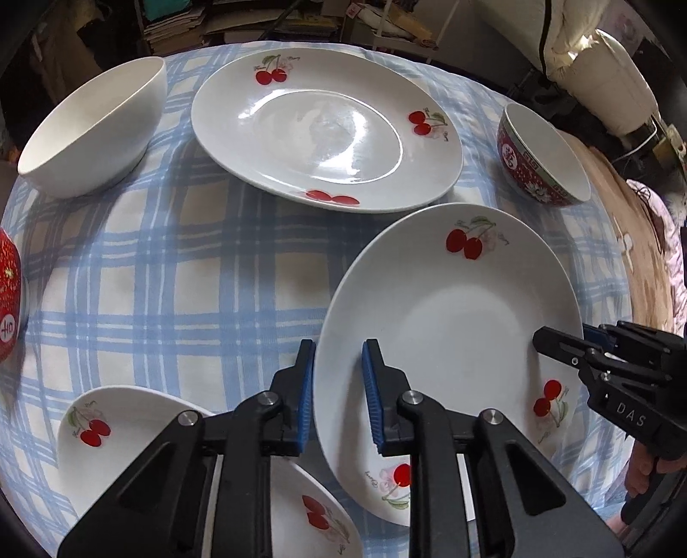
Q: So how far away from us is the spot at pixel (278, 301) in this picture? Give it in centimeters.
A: I'd estimate 12.8 cm.
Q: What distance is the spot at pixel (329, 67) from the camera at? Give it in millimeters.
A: 180 mm.
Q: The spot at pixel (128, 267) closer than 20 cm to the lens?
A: yes
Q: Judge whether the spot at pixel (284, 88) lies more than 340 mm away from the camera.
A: no
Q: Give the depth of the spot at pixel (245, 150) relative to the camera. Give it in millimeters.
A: About 145 mm from the camera.
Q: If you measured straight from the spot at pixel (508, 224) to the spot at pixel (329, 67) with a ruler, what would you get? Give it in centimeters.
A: About 19.7 cm, straight-line.
